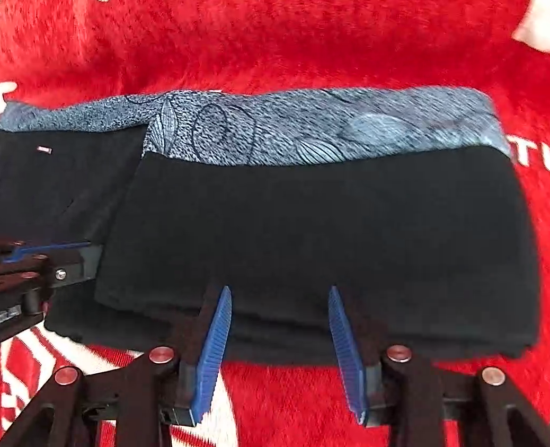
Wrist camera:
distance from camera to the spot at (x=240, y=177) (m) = 0.186
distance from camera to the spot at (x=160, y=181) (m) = 0.194
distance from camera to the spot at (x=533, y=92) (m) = 0.182
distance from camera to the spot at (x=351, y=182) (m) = 0.168
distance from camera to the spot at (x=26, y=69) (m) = 0.311
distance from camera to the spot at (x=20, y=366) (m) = 0.210
